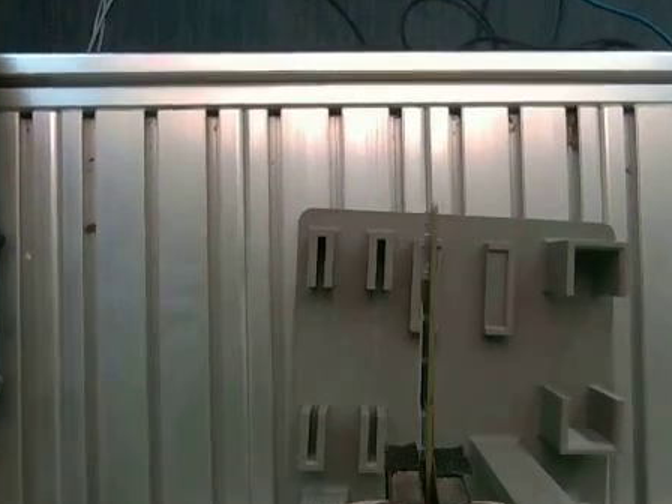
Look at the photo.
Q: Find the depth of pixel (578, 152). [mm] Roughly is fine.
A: 390 millimeters
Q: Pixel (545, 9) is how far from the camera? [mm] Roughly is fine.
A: 1226 millimeters
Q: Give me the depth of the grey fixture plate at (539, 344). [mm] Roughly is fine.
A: 378 millimeters
